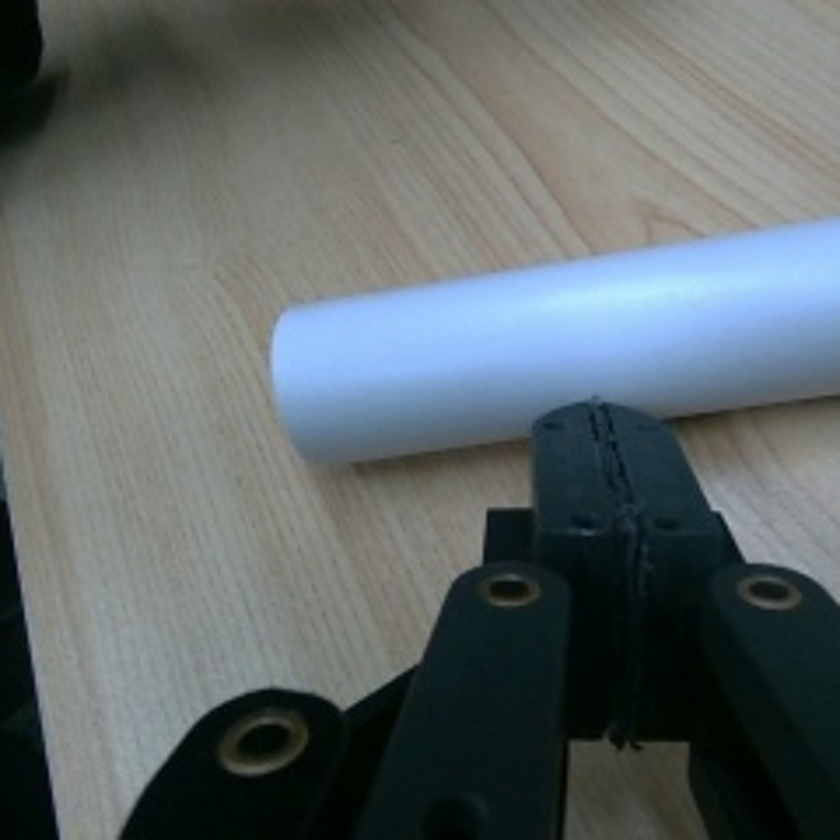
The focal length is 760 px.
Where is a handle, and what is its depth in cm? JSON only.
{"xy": [771, 316], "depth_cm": 10.1}
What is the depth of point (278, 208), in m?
0.162
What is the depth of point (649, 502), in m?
0.076
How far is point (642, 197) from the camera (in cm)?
14.2
